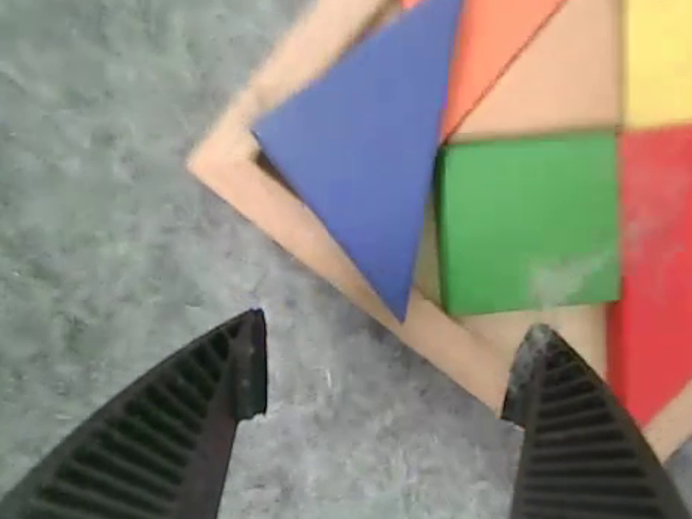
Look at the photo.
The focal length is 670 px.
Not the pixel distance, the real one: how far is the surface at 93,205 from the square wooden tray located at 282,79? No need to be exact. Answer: roughly 49 mm
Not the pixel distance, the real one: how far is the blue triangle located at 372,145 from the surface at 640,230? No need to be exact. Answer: roughly 57 mm
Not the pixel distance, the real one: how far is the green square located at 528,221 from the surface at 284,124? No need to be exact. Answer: roughly 52 mm
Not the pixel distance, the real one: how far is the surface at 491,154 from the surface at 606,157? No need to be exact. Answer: roughly 23 mm
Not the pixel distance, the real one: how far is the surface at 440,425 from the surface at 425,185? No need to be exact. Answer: roughly 59 mm
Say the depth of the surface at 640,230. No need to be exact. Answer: roughly 138 mm
